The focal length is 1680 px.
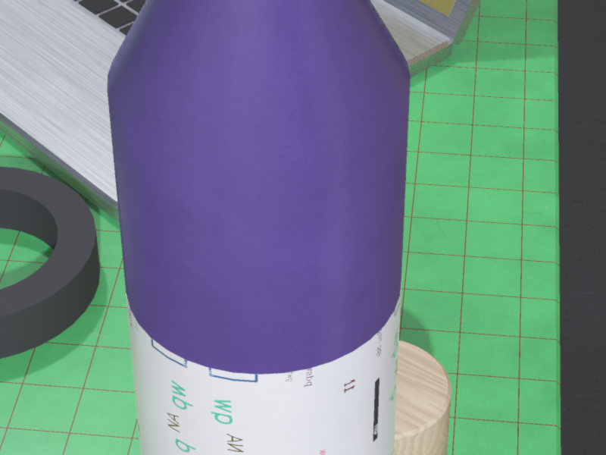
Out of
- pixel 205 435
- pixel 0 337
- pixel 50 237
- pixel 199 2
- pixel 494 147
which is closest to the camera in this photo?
pixel 199 2

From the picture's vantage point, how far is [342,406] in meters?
0.52

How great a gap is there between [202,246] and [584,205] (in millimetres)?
1657

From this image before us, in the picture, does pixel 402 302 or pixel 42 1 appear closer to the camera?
pixel 402 302

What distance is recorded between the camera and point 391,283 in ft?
1.68

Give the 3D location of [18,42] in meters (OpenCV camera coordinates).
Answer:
(-0.154, -0.100, 0.908)

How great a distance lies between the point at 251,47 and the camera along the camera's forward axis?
44.8 centimetres

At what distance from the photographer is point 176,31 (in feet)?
1.49

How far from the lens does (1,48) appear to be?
2.962 ft

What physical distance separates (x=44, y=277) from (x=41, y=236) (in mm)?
59

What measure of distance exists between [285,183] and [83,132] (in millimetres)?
400

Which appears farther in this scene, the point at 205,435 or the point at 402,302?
the point at 402,302

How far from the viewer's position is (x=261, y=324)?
0.49 m

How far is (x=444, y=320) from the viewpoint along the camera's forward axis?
29.57 inches

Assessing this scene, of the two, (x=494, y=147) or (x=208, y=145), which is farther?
(x=494, y=147)

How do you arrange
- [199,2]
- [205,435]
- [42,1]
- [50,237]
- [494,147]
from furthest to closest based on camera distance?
1. [42,1]
2. [494,147]
3. [50,237]
4. [205,435]
5. [199,2]

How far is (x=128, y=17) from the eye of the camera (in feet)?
3.04

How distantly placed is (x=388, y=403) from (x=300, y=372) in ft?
0.18

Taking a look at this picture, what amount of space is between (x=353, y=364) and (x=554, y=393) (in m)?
0.22

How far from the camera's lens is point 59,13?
930 millimetres

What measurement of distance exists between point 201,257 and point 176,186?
0.02 meters

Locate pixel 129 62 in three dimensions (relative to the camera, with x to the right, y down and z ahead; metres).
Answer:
(-0.049, -0.046, 0.472)

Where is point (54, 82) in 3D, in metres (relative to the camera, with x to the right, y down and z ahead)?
(-0.130, -0.076, 0.878)
